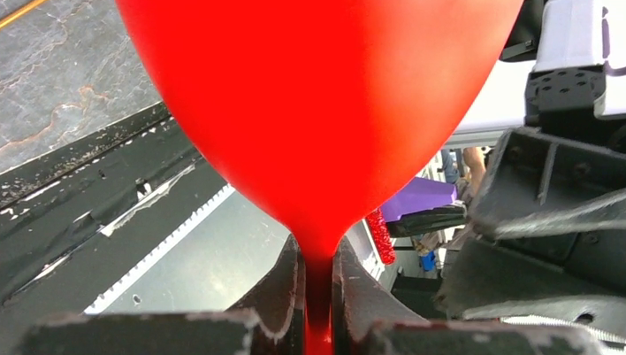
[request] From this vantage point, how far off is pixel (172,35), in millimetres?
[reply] Estimated at 73 mm.
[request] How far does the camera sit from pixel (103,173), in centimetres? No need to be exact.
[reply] Around 39 cm.
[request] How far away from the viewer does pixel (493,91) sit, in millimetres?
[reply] 781 mm.
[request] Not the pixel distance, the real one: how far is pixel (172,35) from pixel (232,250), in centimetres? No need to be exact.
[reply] roughly 48 cm
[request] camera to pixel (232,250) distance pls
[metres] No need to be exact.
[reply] Pixel (232,250) sits about 0.53 m away.
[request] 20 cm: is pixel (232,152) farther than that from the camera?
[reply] No.
